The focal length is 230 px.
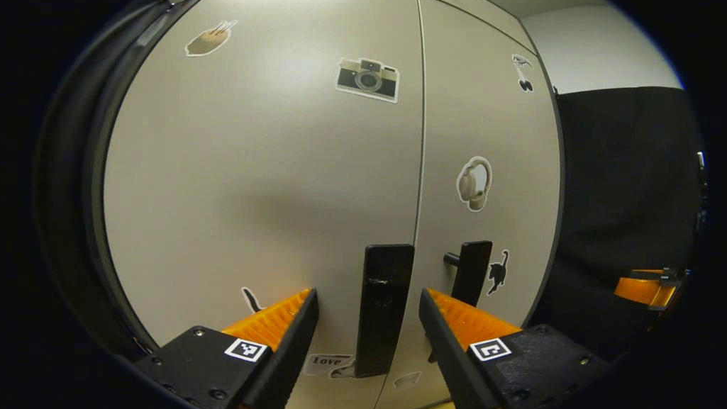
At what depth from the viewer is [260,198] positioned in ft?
0.434

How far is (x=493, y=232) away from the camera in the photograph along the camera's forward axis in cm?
18.9

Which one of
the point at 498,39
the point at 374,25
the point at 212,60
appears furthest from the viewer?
the point at 498,39

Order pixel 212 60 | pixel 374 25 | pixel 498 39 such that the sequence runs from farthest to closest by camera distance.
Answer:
pixel 498 39, pixel 374 25, pixel 212 60

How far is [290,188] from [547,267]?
1.114 feet

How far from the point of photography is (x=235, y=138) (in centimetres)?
12.4

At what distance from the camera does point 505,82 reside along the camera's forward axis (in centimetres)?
18.6

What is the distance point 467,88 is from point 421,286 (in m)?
0.207

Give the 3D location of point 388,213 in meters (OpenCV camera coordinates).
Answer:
(0.017, 0.007, 0.157)

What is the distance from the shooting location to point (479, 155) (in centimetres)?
17.7

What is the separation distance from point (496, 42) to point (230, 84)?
0.310 m

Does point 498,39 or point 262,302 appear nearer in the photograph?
point 262,302

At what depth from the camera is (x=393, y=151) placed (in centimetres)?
15.4

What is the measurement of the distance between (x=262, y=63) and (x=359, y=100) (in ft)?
0.266

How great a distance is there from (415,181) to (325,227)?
7.4cm

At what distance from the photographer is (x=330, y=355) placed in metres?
0.156

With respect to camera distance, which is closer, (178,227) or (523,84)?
(178,227)

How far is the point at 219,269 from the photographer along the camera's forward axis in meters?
0.127

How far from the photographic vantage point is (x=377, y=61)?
14.5cm

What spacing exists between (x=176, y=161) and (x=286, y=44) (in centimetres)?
12.5

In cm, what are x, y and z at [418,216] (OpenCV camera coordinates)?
(4.1, 1.0, 16.4)

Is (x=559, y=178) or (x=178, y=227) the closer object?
(x=178, y=227)

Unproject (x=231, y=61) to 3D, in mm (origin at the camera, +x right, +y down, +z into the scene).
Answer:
(-99, -117, 113)
